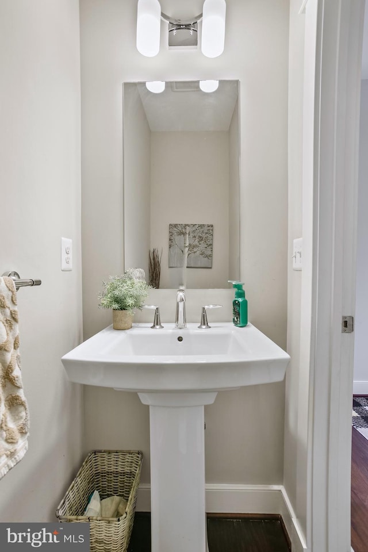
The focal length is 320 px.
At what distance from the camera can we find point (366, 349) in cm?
262

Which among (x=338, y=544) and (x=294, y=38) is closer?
(x=338, y=544)

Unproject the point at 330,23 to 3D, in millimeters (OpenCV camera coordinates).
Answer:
(462, -798, 999)

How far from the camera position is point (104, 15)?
1.37 m

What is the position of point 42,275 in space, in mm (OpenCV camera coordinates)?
(-463, -3, 1037)

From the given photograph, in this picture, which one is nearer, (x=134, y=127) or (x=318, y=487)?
(x=318, y=487)

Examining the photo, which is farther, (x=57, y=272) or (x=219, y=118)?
(x=219, y=118)

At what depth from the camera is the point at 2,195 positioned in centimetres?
82

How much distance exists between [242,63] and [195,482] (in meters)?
1.63

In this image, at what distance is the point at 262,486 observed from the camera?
1384 mm

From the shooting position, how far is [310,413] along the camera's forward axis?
107 centimetres

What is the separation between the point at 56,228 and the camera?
114cm

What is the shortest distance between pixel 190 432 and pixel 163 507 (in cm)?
26

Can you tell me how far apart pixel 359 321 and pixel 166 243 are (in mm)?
2046

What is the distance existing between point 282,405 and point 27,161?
4.43 ft

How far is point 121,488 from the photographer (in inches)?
53.5

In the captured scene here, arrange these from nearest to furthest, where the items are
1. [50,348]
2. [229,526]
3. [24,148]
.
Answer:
[24,148] < [50,348] < [229,526]

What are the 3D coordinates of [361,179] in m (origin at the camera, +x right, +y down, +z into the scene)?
(1.43, -0.78, 2.55)

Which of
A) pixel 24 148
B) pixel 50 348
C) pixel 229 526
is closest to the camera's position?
pixel 24 148

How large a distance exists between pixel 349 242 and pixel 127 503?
1.21m

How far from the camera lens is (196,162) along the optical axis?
1.39 m

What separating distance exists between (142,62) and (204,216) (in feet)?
2.36

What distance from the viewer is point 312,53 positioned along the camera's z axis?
105cm
